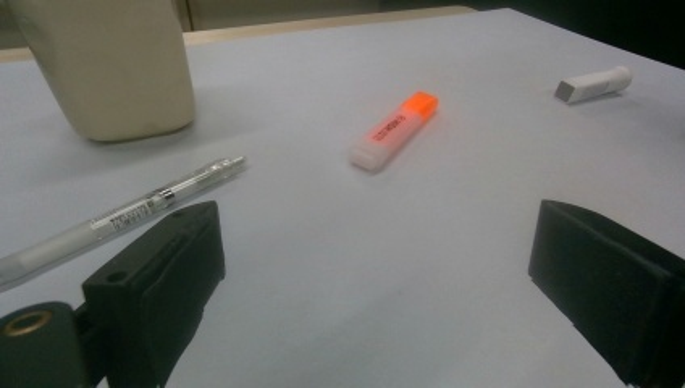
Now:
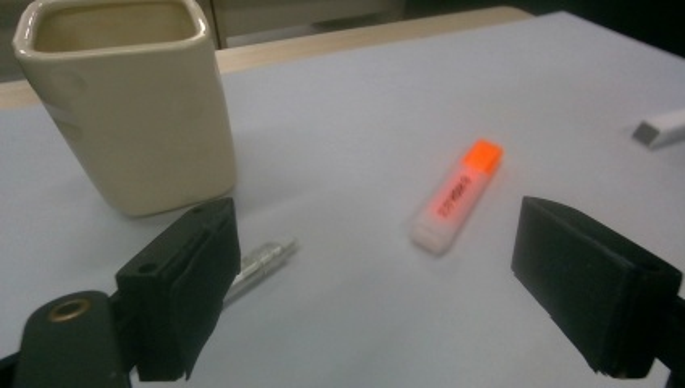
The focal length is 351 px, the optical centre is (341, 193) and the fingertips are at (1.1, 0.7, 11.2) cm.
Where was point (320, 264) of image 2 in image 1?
[266, 177]
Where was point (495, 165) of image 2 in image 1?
[430, 111]
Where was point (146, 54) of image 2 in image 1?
out of view
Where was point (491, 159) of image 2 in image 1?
[426, 104]
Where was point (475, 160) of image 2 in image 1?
[411, 105]
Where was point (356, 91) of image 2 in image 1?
[311, 59]
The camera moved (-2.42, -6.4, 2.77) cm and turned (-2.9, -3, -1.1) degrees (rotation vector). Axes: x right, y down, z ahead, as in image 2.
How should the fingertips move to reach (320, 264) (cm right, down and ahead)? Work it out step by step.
In image 1: (266, 177)
Lens distortion: small
Corrected for the turn = (266, 177) rotated by (2.9, 3, 1.1) degrees = (285, 158)
Disparity in y = 158 − 264 = -106 px
Pixels from centre = 158 − 193 = -35 px
Depth = (focal length × move down − pixels from centre × move ahead) ÷ disparity = (351 × (-6.4) − (-35) × 2.77) ÷ (-106) = (-2246.4 − (-96.95)) ÷ (-106) = -2149.45 ÷ (-106) = 20.3 cm
Right of the camera = (x − centre x) × depth ÷ focal length = (320 − 341) × 20.3 ÷ 351 = -1.2 cm
Down from the camera = (y − centre y) × depth ÷ focal length = (264 − 193) × 20.3 ÷ 351 = 4.1 cm
From the fingertips = (right, down, depth) − fingertips = (-1.2, 4.1, 20.3) − (1.1, 0.7, 11.2) = (-2.3, 3.4, 9.1) cm
If I closed now, would that point be between the fingertips? no
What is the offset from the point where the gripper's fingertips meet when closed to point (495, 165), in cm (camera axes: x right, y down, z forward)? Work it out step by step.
In image 1: (430, 111)
Lens distortion: small
Corrected for the turn = (430, 111) rotated by (2.9, 3, 1.1) degrees = (453, 93)
Disparity in y = 93 − 165 = -72 px
Pixels from centre = 93 − 193 = -100 px
Depth = (focal length × move down − pixels from centre × move ahead) ÷ disparity = (351 × (-6.4) − (-100) × 2.77) ÷ (-72) = (-2246.4 − (-277)) ÷ (-72) = -1969.4 ÷ (-72) = 27.4 cm
Right of the camera = (x − centre x) × depth ÷ focal length = (495 − 341) × 27.4 ÷ 351 = 12.0 cm
Down from the camera = (y − centre y) × depth ÷ focal length = (165 − 193) × 27.4 ÷ 351 = -2.2 cm
From the fingertips = (right, down, depth) − fingertips = (12.0, -2.2, 27.4) − (1.1, 0.7, 11.2) = (10.9, -2.9, 16.2) cm
If I closed now, would that point be between the fingertips? no
